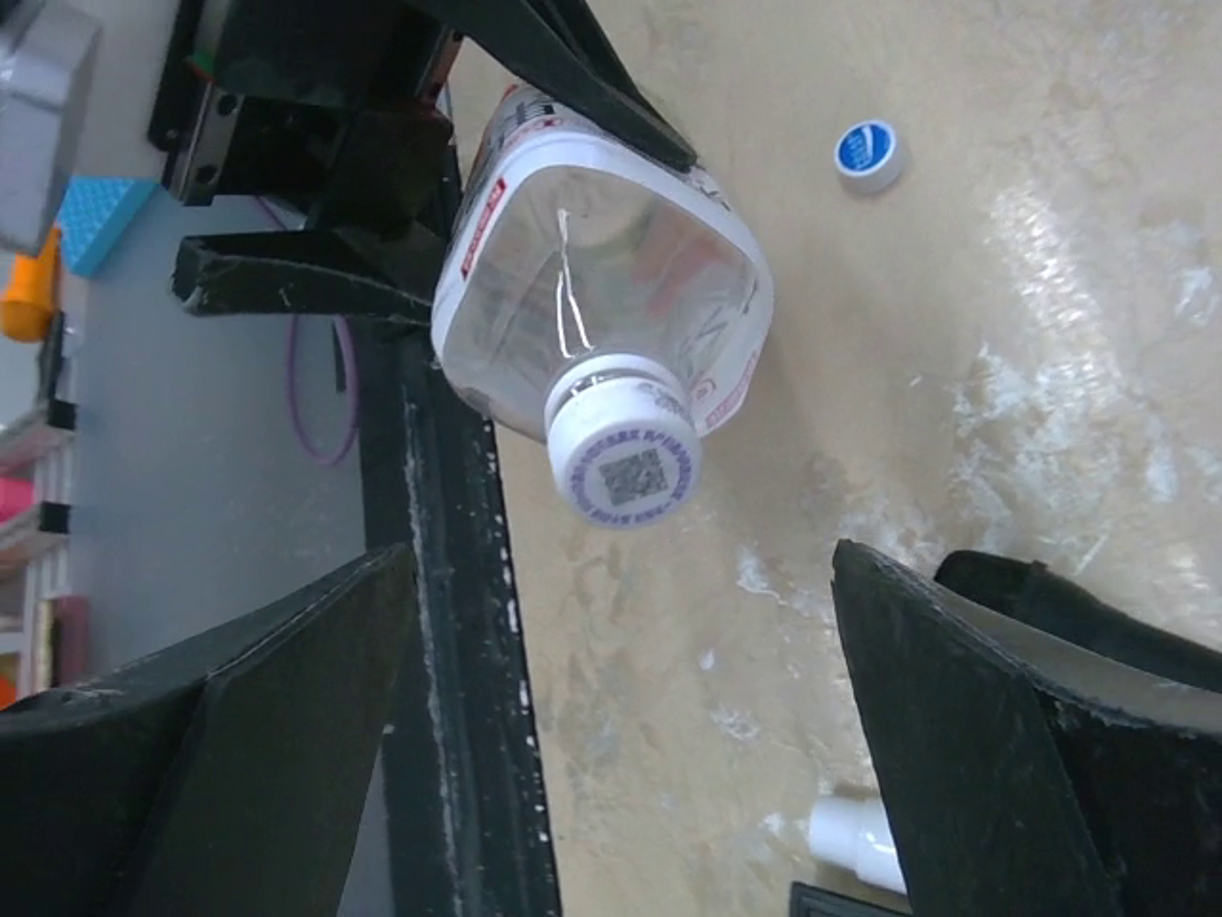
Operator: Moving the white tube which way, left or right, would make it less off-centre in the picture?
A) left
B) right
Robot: A
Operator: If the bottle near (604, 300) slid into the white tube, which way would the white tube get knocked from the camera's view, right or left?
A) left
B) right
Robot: B
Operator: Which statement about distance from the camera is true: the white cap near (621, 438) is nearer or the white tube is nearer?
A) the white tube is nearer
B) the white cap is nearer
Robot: B
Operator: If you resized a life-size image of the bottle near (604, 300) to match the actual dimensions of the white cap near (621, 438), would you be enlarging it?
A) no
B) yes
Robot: A
